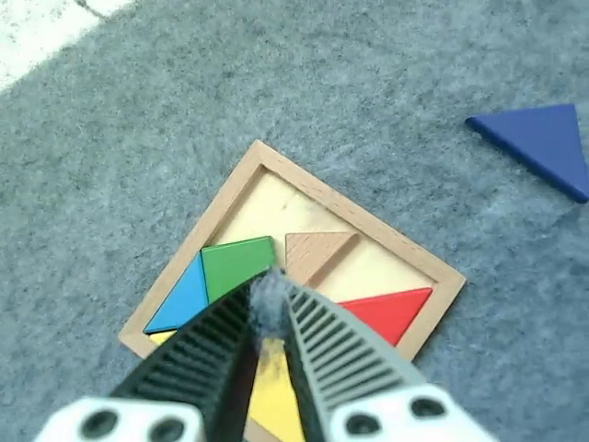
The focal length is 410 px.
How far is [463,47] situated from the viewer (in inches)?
8.13

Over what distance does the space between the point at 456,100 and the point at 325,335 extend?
0.500 ft

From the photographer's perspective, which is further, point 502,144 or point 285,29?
point 285,29

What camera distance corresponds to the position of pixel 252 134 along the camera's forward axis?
0.710 ft

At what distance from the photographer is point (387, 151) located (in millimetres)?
206

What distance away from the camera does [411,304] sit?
0.616 feet

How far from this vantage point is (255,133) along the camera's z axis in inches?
8.51

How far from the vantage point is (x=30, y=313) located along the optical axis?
21.9cm

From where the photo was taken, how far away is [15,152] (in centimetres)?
23.3

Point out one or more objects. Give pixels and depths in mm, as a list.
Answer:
- light blue triangle (182, 302): 203 mm
- square wooden tray (368, 218): 199 mm
- red triangle (386, 312): 189 mm
- plain wood triangle (313, 253): 201 mm

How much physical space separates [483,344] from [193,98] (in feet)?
0.618

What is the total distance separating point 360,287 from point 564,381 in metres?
0.097

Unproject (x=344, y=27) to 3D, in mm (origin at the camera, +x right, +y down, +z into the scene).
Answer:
(26, -100, 217)

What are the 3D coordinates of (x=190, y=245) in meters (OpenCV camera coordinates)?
(-0.051, 0.012, 0.207)

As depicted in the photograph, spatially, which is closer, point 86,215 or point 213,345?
point 213,345

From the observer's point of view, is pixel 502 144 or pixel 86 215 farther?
pixel 86 215

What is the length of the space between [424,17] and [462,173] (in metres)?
0.082

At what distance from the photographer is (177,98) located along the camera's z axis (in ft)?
0.735
